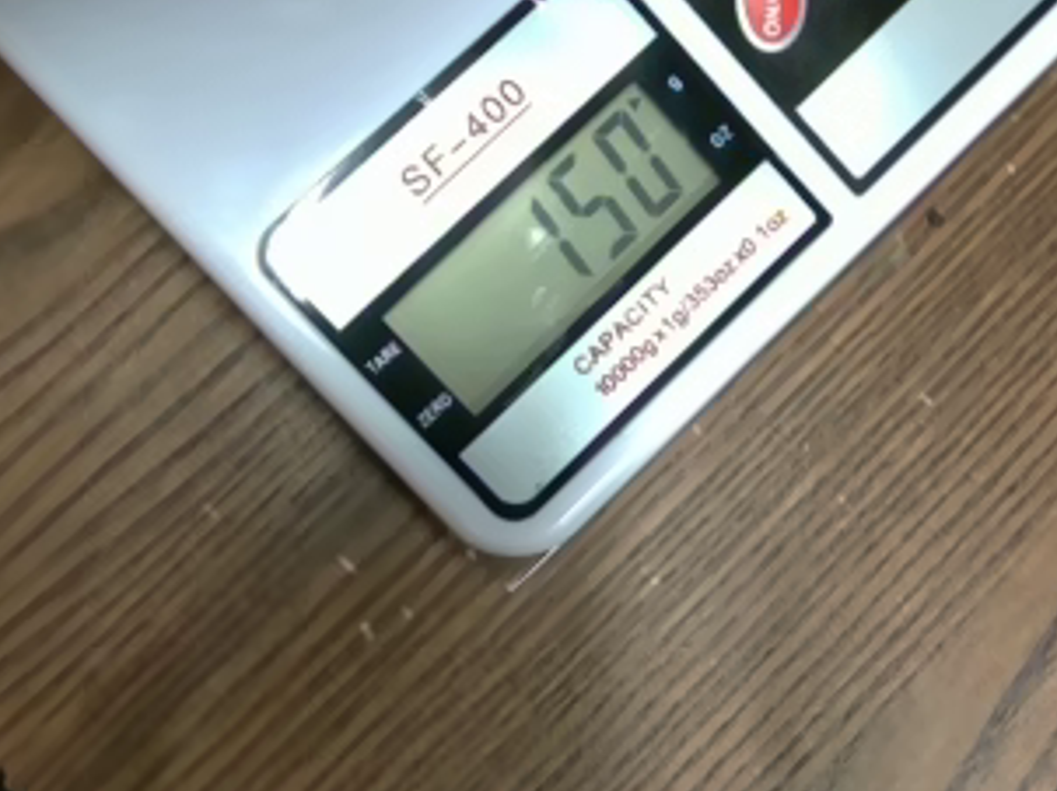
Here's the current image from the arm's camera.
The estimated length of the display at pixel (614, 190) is 5.1 cm.
